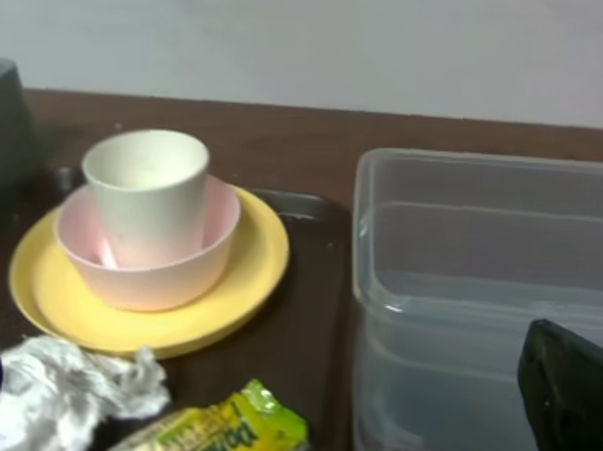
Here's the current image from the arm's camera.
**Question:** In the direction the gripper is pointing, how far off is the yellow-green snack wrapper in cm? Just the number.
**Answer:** 9.6

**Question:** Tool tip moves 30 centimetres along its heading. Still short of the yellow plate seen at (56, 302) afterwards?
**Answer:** Nope.

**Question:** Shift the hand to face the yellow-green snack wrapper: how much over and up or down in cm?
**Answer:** 0.5 to the left / 13.4 down

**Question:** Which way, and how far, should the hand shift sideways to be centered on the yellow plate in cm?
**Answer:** 12.4 to the left

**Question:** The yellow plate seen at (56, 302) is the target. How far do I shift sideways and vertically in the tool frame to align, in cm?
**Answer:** 12.4 to the left / 14.0 down

